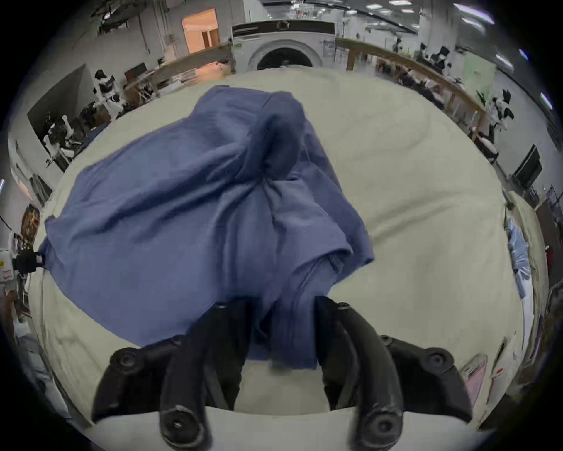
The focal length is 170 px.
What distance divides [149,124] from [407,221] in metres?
0.523

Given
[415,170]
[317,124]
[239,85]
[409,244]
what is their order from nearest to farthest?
[409,244] → [415,170] → [317,124] → [239,85]

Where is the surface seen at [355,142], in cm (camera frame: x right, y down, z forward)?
(8.6, -9.7, 16.7)

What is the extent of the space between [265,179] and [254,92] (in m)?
0.134

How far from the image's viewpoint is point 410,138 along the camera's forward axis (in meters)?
0.176

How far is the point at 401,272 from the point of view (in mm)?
101

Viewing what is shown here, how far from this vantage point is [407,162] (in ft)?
0.499

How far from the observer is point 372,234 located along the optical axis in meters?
0.116

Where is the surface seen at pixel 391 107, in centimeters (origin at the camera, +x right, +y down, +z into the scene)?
(21.9, -23.4, 22.8)

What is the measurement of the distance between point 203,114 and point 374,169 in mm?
198

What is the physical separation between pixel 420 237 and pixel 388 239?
37 millimetres

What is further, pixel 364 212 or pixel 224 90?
pixel 224 90

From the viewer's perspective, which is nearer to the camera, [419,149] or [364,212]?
[364,212]

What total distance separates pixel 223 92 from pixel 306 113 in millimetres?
118

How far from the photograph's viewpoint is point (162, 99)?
41.4 cm

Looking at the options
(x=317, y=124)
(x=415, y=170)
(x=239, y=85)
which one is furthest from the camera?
(x=239, y=85)

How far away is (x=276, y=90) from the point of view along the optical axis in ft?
0.852

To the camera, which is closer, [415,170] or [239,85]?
[415,170]

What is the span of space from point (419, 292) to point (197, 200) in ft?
0.611

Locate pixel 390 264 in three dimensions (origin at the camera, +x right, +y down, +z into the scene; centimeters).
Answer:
(8.0, 2.9, 10.5)

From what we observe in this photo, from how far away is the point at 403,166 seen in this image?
0.488ft

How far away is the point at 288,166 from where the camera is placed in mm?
119

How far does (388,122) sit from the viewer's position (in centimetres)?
19.5
